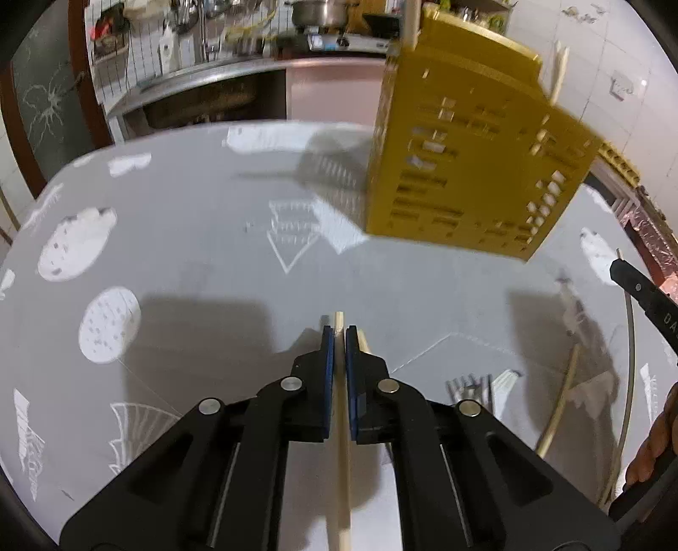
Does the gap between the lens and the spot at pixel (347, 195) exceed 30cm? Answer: no
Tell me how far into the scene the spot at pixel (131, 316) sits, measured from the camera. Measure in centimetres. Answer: 12.7cm
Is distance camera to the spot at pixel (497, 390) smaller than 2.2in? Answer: no
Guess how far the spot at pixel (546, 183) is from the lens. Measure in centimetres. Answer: 12.8cm
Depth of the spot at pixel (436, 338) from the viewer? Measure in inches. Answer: 5.5in
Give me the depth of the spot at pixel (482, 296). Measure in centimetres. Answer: 16.0cm
